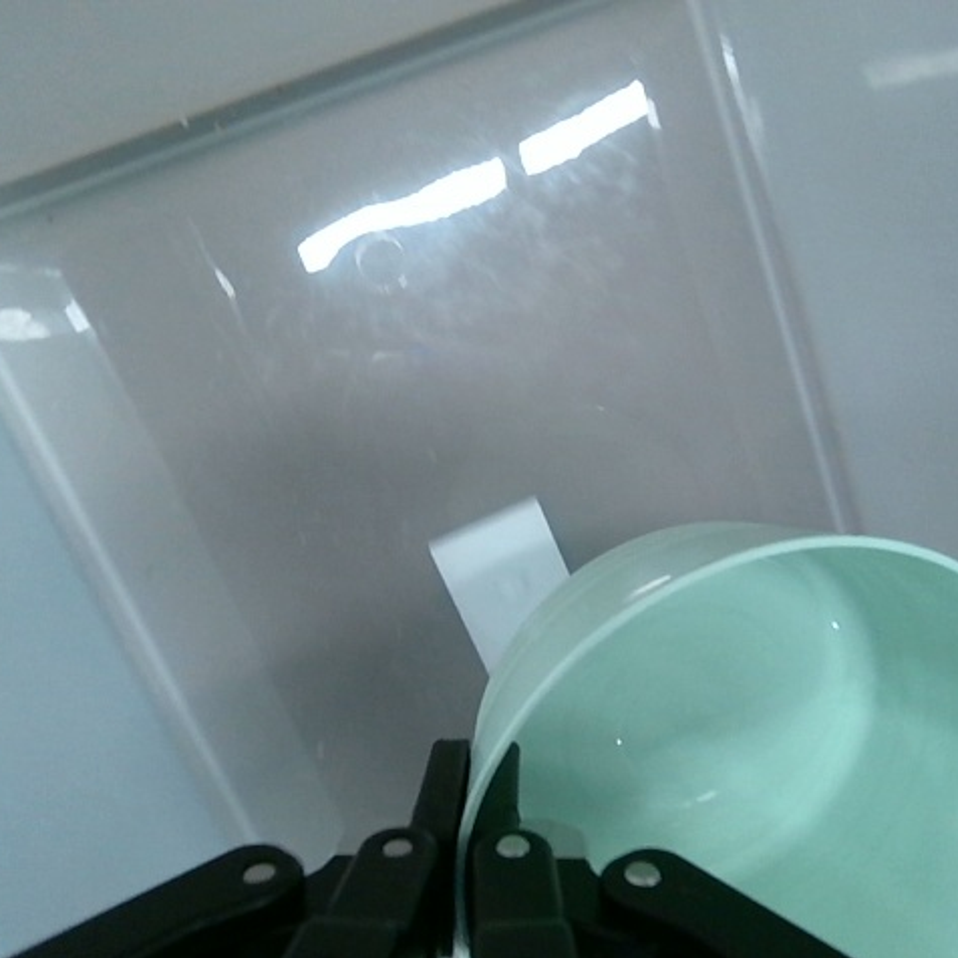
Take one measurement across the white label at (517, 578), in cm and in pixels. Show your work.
Physical size ≈ 3.5 cm
Edges: (458, 608), (563, 557)
Apparent size = √((563 − 458)² + (608 − 557)²) = 117 px
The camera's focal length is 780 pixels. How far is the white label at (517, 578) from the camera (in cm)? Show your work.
Distance from the camera = focal length × physical size / apparent size = 780 × 3.5 / 117 = 23.3 cm
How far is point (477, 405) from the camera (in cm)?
22.2
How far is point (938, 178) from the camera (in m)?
0.221
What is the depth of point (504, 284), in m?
0.216
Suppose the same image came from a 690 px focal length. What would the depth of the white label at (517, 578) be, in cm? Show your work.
Distance from the camera = focal length × physical size / apparent size = 690 × 3.5 / 117 = 20.6 cm
